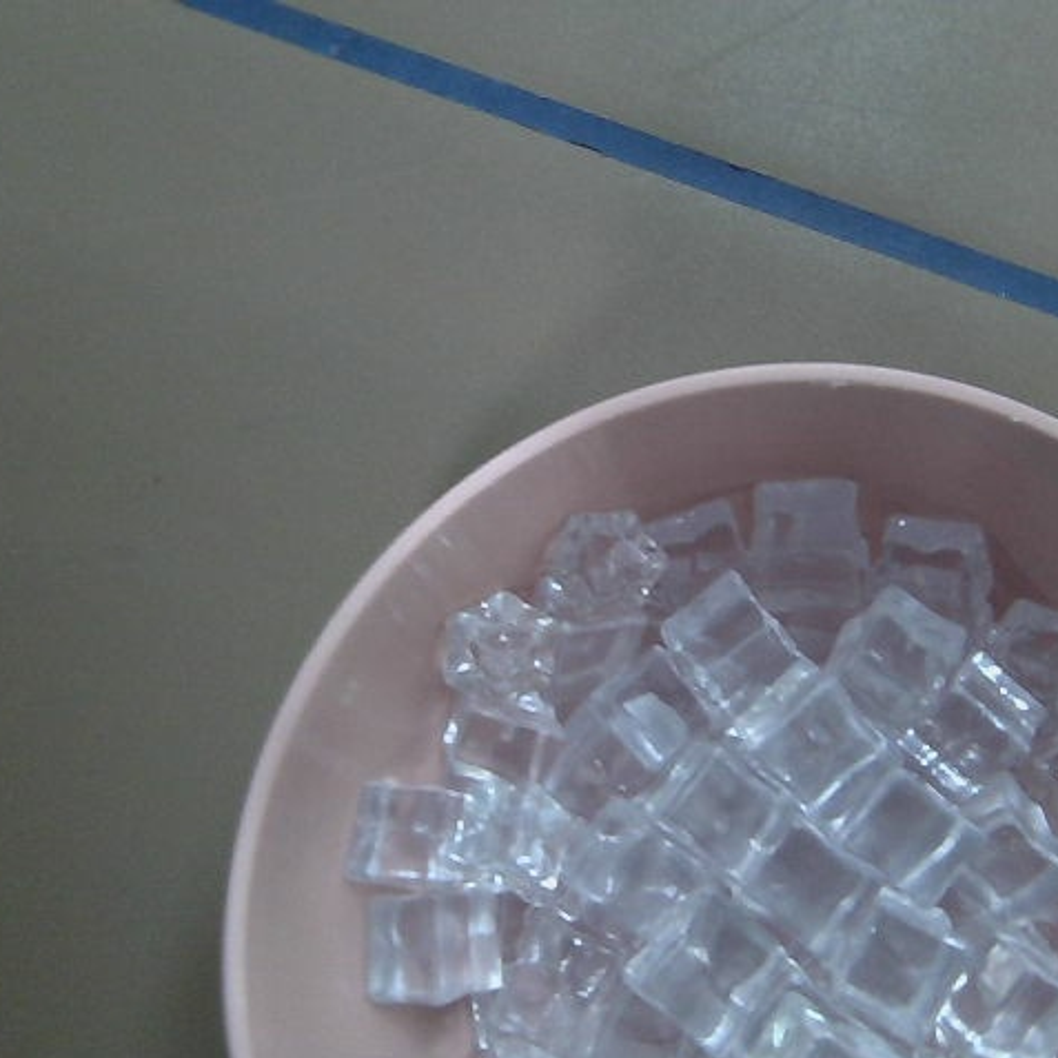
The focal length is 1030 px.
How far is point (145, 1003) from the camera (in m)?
0.271
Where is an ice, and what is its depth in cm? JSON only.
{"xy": [435, 952], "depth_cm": 21.9}
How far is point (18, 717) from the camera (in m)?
0.278
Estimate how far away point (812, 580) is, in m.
0.230
